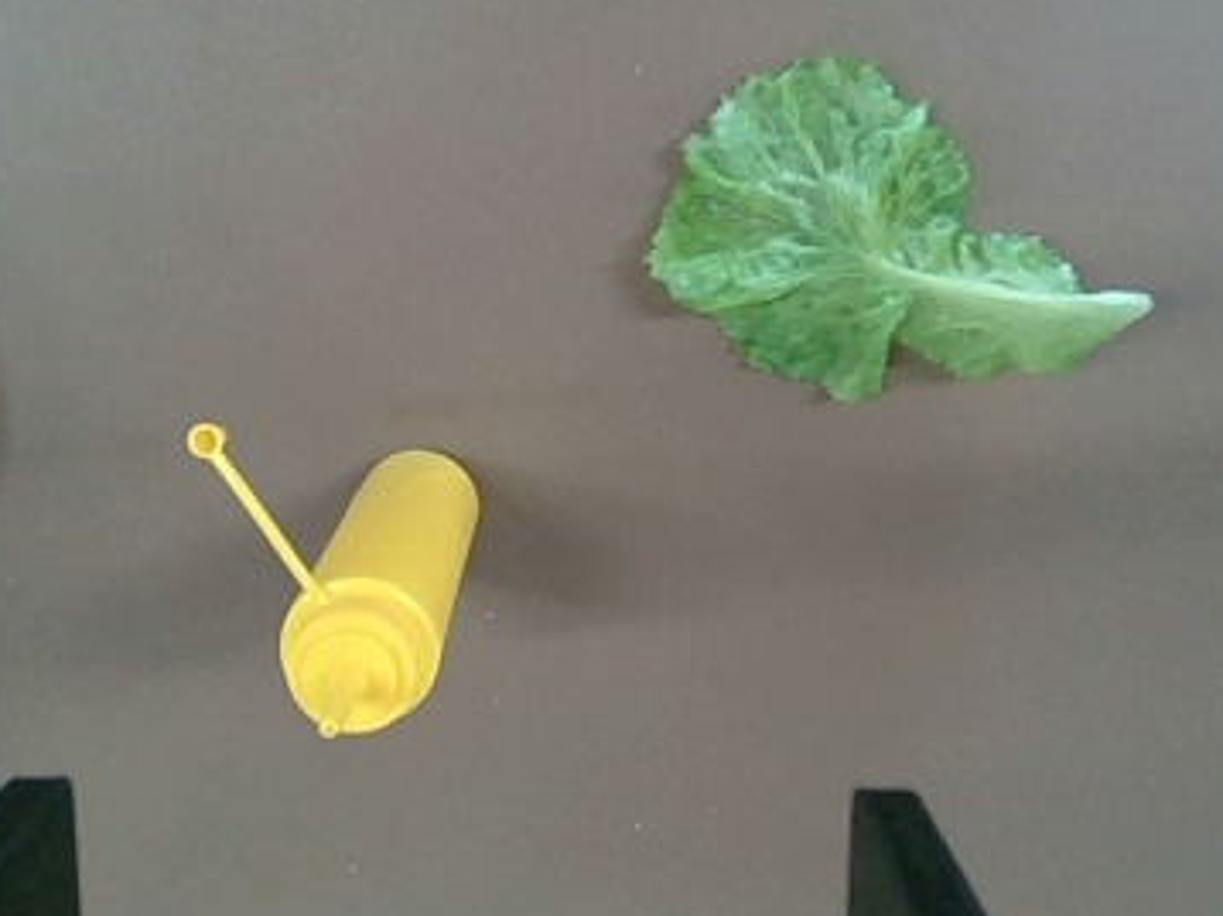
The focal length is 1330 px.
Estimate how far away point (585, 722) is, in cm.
54.5
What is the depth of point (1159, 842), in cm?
54.7
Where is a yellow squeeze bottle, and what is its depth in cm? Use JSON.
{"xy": [374, 606], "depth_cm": 38.4}
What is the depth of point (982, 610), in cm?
52.9
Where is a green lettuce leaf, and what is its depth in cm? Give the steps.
Pixel: (814, 230)
Edge pixels: (709, 122), (996, 370)
Apparent size = √((996 − 709)² + (370 − 122)²) = 379 px
Actual size ≈ 14.0 cm
Distance = focal length × actual size / apparent size = 1330 × 14.0 / 379 = 49.1 cm
